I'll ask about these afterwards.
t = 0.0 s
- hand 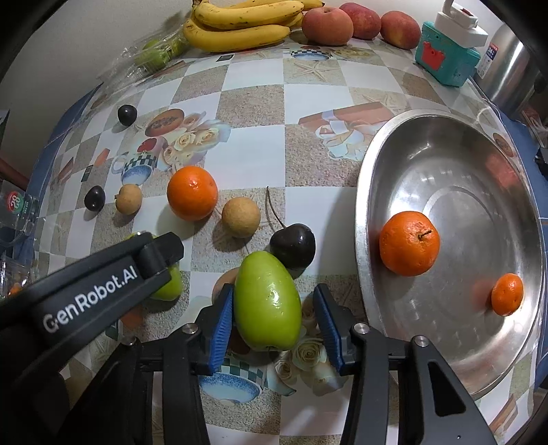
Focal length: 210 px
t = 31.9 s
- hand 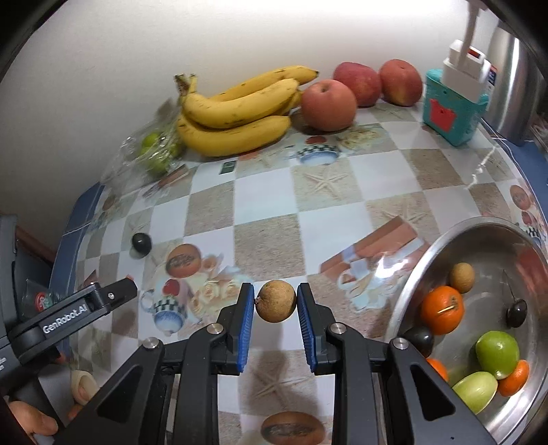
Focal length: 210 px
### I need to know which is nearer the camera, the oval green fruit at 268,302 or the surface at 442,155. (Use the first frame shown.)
oval green fruit at 268,302

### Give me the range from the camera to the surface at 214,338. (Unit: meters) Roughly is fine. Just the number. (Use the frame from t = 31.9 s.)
0.07

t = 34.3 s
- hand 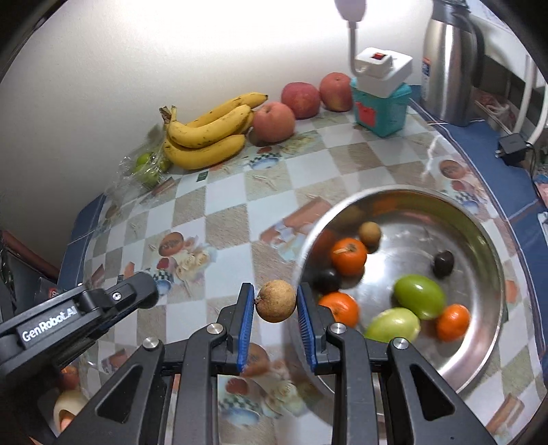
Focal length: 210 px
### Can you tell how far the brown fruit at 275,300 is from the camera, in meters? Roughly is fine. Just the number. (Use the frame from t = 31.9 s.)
0.12

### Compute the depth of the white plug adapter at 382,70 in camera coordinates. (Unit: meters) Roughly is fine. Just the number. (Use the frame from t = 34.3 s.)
0.17

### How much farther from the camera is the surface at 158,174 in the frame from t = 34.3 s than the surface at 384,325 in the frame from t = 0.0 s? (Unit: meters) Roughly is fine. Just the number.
0.29

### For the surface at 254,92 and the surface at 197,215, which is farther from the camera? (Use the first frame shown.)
surface at 254,92

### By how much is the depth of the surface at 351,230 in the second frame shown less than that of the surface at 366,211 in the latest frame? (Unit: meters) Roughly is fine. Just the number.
0.03

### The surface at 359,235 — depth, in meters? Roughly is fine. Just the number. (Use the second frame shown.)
0.17

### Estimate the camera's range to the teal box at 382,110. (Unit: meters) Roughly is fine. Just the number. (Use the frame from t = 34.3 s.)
0.23

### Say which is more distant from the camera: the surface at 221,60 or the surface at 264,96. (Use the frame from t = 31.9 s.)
surface at 221,60

